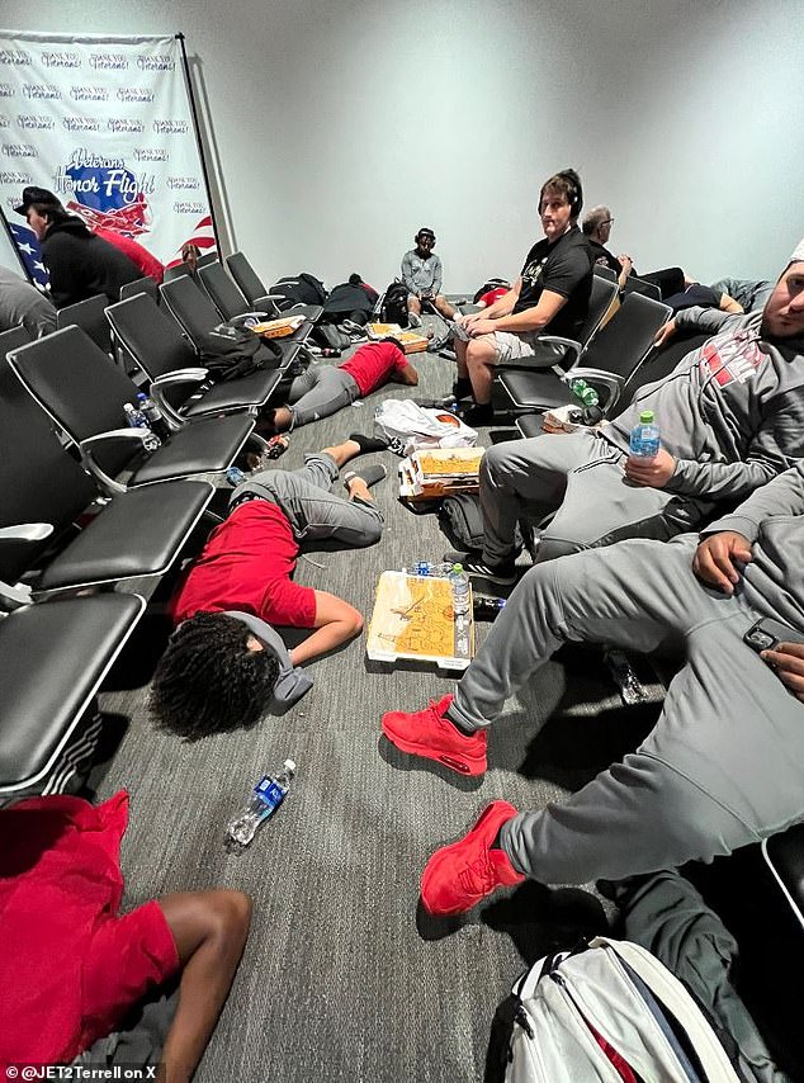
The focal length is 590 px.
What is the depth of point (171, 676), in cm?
131.3
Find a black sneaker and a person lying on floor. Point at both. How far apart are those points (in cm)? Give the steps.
Black sneaker: pixel (482, 567), depth ~ 180.5 cm
Person lying on floor: pixel (263, 595), depth ~ 148.3 cm
Gap across the image ~ 60.2 cm
Depth gap = 180.5 - 148.3 = 32.2 cm
Total distance = sqrt(gap across the image**2 + depth gap**2) = sqrt(60.2**2 + 32.2**2) = 68.3 cm
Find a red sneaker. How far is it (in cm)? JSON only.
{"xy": [469, 866], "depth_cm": 108.5}
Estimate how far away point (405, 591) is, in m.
1.67
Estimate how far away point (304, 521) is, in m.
1.83
